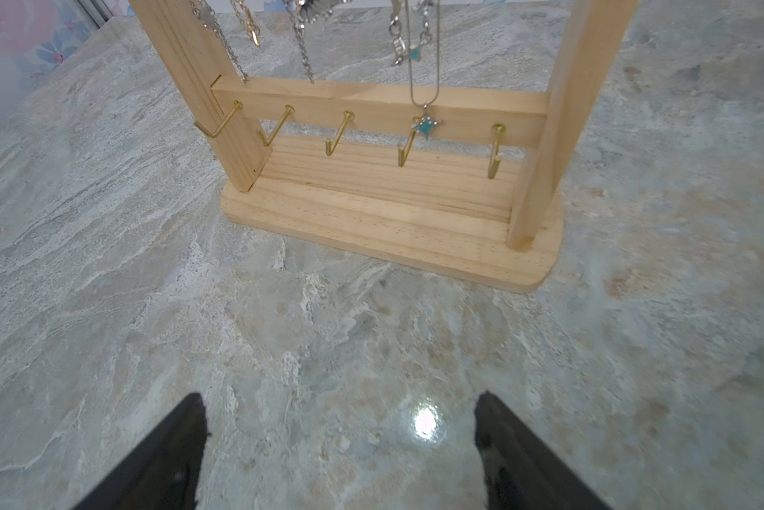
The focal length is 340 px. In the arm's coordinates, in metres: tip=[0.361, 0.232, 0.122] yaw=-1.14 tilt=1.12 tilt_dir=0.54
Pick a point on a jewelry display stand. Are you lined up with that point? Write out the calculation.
Jewelry display stand: at (426, 215)
Spot straight below the gripper: (391, 449)
Gap right in the image ≈ 0.034 m
Gap up in the image ≈ 0.127 m
Image right, in the arm's axes = (cos(yaw), sin(yaw)) = (cos(-1.14), sin(-1.14)) = (0.418, -0.909)
Image up, in the arm's axes = (-sin(yaw), cos(yaw)) = (0.909, 0.418)
Move = gap right × image right + gap up × image up = 0.034 × (0.418, -0.909) + 0.127 × (0.909, 0.418) = (0.130, 0.022) m
Goal = tip + move = (0.361, 0.232) + (0.130, 0.022) = (0.491, 0.254) m
Distance to move = √(0.130² + 0.022²) = 0.132 m
Lined up (within 0.02 m)? 0.132 ≥ 0.02, so no
